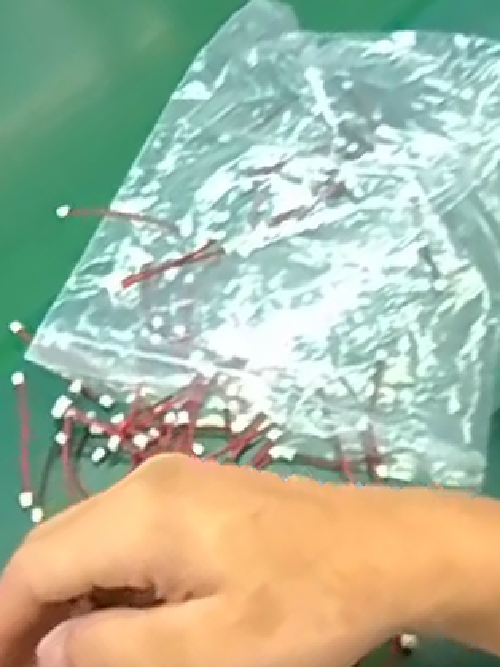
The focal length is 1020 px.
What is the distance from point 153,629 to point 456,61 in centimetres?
35.1

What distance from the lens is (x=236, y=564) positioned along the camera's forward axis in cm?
26.4

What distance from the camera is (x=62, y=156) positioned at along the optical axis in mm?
741

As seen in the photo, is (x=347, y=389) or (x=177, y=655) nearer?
(x=177, y=655)

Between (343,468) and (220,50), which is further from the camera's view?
(220,50)

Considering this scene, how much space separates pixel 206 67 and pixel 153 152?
0.062 m

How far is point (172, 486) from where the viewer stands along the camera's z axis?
0.272 metres

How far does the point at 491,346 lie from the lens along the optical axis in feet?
1.368

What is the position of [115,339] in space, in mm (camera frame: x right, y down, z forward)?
(-53, 3, 404)

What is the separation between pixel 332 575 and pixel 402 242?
216 millimetres

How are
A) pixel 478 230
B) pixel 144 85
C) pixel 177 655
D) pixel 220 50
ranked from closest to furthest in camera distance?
pixel 177 655 < pixel 478 230 < pixel 220 50 < pixel 144 85

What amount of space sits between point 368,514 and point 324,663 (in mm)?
43

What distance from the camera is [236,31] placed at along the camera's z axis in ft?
1.699

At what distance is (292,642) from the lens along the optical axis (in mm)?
261

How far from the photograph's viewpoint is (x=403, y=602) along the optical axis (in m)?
0.266

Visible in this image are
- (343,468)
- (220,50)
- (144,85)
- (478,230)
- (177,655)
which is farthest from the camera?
(144,85)

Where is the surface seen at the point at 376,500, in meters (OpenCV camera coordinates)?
(0.036, 0.048, 0.289)

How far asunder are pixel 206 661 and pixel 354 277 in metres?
0.214

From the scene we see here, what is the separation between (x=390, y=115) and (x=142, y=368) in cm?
18.5

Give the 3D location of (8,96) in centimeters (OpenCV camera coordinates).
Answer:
(-16.6, -16.2, 72.0)

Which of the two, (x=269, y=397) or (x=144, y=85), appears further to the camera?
(x=144, y=85)

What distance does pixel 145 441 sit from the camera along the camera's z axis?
1.250 ft

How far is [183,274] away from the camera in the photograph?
43.0 cm
